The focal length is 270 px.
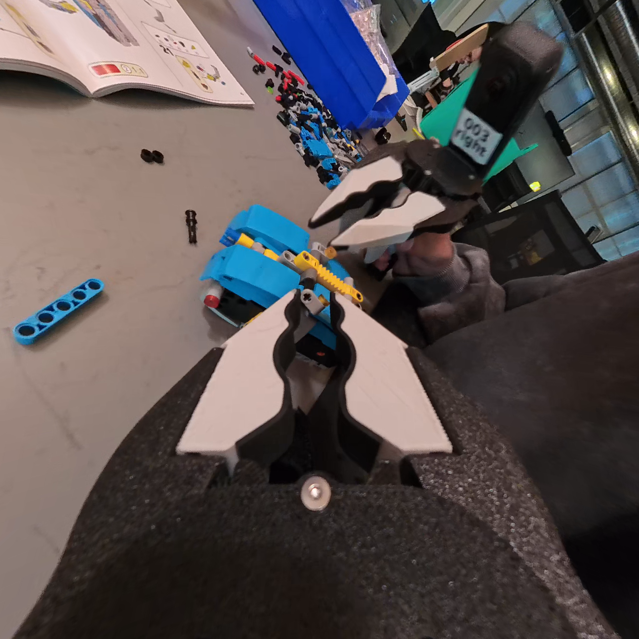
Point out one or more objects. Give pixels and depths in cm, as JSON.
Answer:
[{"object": "grey tabletop", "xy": [86, 207], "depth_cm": 15.1}, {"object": "small grey connector", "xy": [310, 300], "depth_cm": 14.7}, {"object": "blue brick model", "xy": [256, 273], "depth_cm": 14.7}]

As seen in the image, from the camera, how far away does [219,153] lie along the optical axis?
0.243 meters

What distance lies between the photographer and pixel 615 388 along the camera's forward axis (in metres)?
0.175

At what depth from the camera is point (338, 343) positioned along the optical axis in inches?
4.36

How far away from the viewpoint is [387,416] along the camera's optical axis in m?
0.071

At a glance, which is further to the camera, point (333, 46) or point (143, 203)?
point (333, 46)

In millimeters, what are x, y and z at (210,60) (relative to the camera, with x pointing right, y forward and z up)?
(-115, 285, 275)

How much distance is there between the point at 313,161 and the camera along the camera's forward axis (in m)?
0.353

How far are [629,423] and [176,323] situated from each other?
10.85 inches

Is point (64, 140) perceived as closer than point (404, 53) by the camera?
Yes

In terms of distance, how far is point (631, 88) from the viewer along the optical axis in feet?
12.909

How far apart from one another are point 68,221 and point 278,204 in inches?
6.78

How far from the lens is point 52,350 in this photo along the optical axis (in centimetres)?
11.9

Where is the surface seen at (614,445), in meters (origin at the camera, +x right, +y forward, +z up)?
(0.172, 0.156, -0.074)

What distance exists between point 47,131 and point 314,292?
17.6 centimetres

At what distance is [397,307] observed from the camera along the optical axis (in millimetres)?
333

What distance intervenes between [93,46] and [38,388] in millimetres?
226

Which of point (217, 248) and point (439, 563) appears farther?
point (217, 248)
